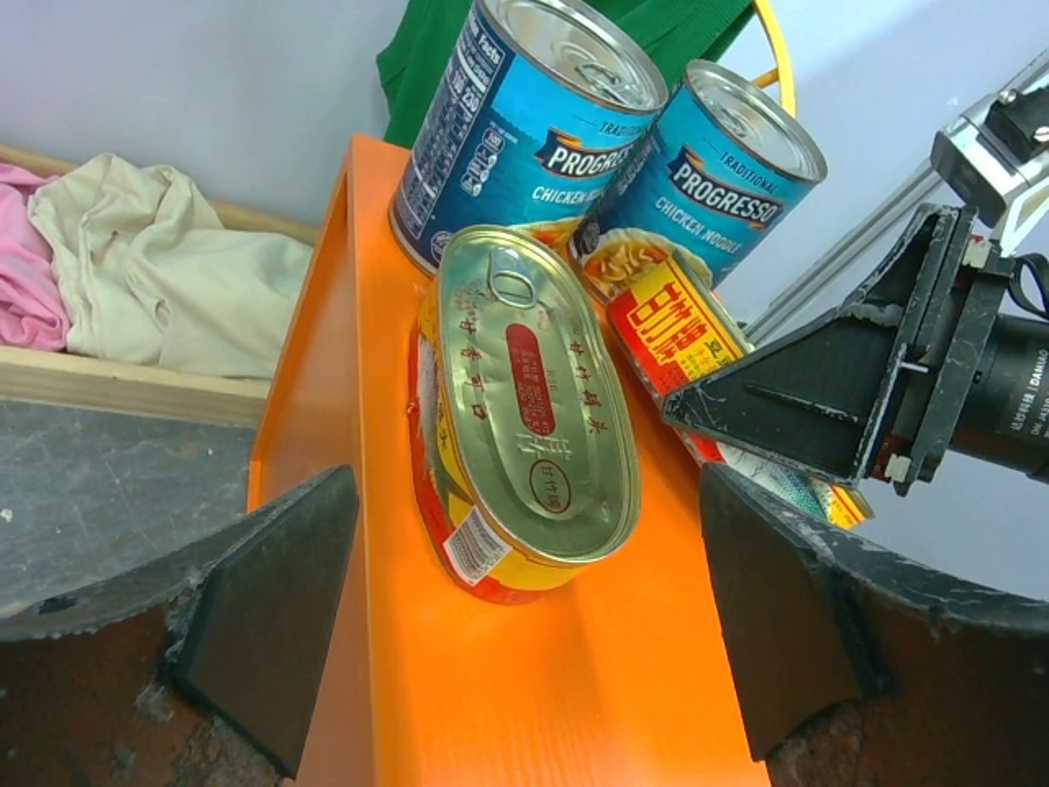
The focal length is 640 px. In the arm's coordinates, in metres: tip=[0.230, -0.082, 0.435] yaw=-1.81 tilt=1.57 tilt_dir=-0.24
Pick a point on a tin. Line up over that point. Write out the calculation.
Tin: pixel (548, 97)
Spot straight below the gripper: (414, 593)
Error right in the image ≈ -0.003 m
Error up in the image ≈ 0.140 m
Image right, in the arm's axes = (cos(yaw), sin(yaw)) = (cos(-1.81), sin(-1.81)) = (-0.237, -0.972)
Image up, in the arm's axes = (-sin(yaw), cos(yaw)) = (0.972, -0.237)
Move = error right × image right + error up × image up = -0.003 × (-0.237, -0.972) + 0.140 × (0.972, -0.237) = (0.137, -0.030) m
New position = tip + move = (0.230, -0.082) + (0.137, -0.030) = (0.367, -0.112) m
Distance to move = √(0.137² + (-0.030)²) = 0.140 m
Lined up already (within 0.02 m)? 0.140 ≥ 0.02, so no
